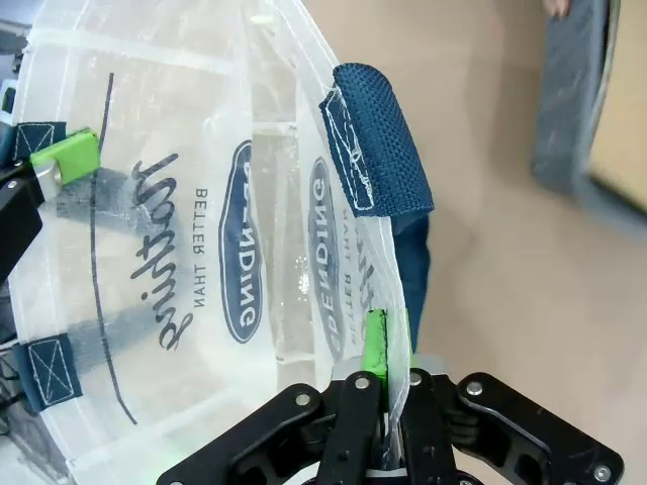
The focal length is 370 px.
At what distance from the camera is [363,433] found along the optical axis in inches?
3.30

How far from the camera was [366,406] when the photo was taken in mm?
94

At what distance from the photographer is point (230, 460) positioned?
77mm

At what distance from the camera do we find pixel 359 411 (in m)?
0.092

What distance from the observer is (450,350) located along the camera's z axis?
1.104ft

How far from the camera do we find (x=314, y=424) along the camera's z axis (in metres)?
0.097

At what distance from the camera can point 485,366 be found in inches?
12.91

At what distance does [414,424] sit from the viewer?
85 millimetres
